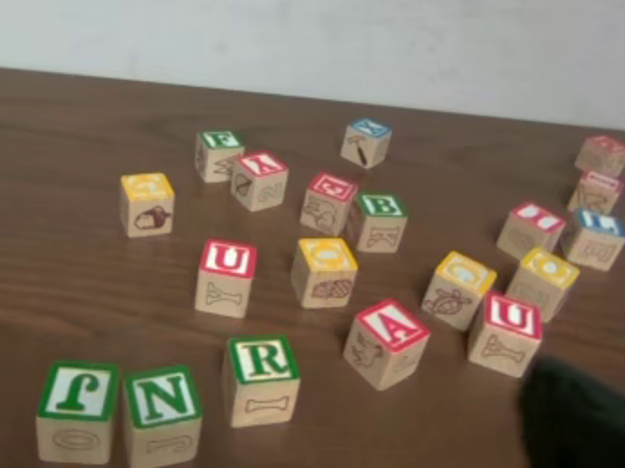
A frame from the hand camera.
Project the centers of the block located at x=78, y=398 and the green-bordered cube located at x=262, y=374 onto the image's horizontal axis. Which end of the resulting interval, right or left, comes from the green-bordered cube located at x=262, y=374? right
Would a gripper moving from the block located at x=78, y=398 to the green-bordered cube located at x=262, y=374 need to go leftward in the frame? no
